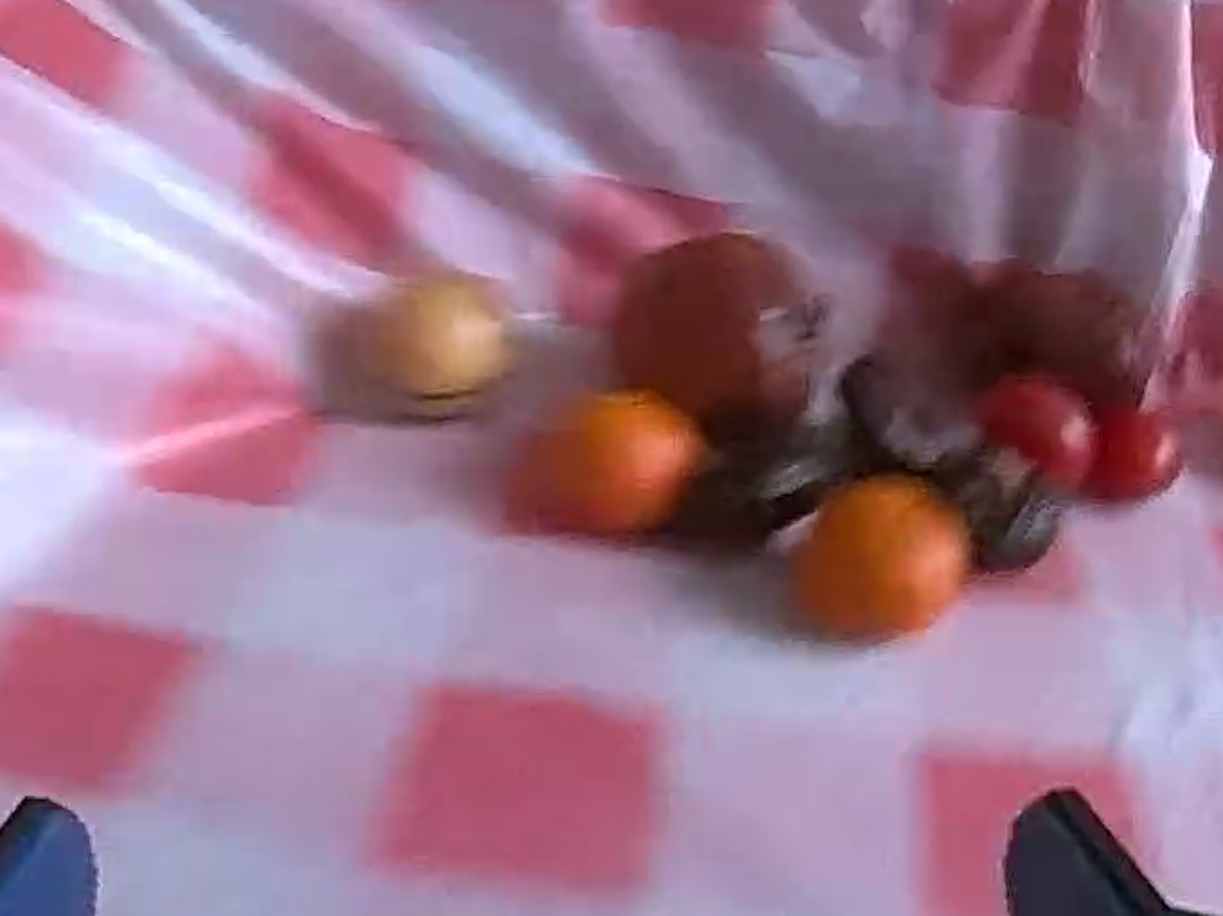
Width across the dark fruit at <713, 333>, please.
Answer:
Around 5.3 cm
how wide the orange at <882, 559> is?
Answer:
Around 4.2 cm
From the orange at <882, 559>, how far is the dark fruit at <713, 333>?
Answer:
Around 7.3 cm
